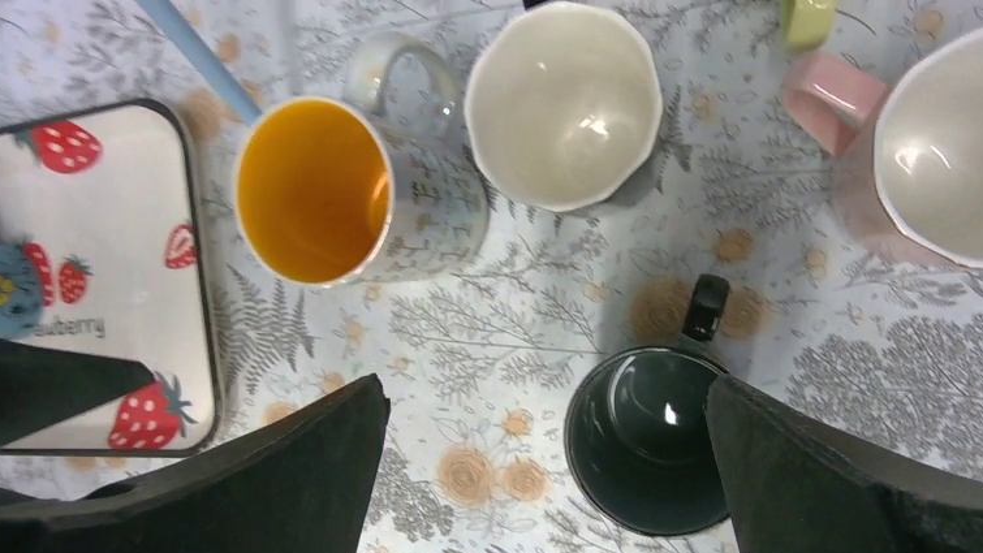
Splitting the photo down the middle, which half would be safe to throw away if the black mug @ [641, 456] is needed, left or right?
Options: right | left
left

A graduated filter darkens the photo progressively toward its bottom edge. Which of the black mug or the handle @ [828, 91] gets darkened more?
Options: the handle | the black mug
the black mug

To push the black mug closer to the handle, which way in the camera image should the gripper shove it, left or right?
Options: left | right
right

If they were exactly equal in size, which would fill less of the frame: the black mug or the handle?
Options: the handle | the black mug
the black mug

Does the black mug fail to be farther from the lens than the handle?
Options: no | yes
no

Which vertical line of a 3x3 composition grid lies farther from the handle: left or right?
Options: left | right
left

